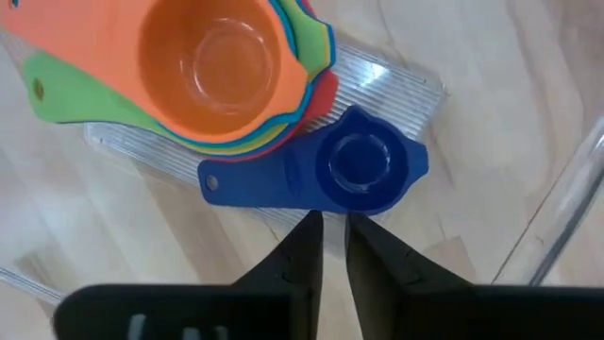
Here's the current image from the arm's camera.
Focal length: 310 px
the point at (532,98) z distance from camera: 17.1 centimetres
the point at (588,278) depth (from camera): 18.3 centimetres
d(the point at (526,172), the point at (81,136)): 28.7 centimetres
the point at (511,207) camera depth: 18.2 centimetres
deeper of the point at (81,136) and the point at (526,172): the point at (81,136)
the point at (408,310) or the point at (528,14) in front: the point at (408,310)
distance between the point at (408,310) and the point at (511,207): 16.5 centimetres
